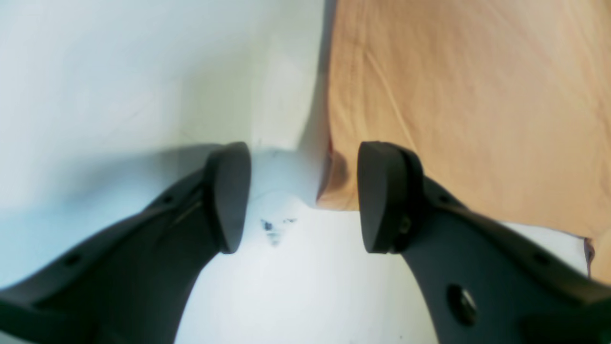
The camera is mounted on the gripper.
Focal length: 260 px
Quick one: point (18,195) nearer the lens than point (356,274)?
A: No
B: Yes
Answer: B
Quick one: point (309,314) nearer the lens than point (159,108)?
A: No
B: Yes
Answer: A
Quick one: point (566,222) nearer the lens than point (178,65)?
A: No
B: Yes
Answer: A
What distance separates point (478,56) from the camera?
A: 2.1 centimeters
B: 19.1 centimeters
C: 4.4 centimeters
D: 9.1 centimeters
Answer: B
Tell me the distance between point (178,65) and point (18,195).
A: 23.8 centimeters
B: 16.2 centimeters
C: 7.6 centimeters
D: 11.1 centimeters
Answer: C
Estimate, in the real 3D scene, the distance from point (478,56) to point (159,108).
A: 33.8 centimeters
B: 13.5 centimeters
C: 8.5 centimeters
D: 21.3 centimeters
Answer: D
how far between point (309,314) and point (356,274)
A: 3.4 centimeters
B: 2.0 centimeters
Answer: A
